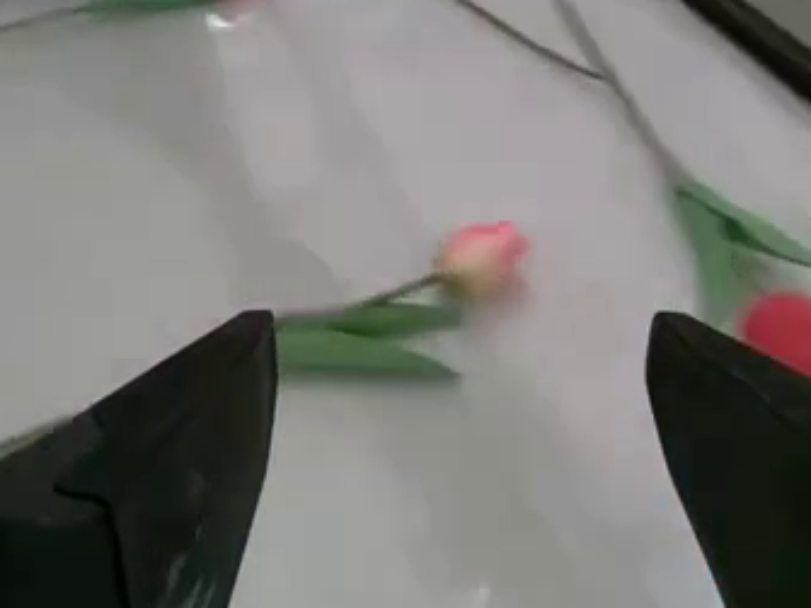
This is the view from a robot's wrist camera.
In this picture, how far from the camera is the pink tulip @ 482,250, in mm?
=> 366mm.
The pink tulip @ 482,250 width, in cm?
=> 4.4cm.
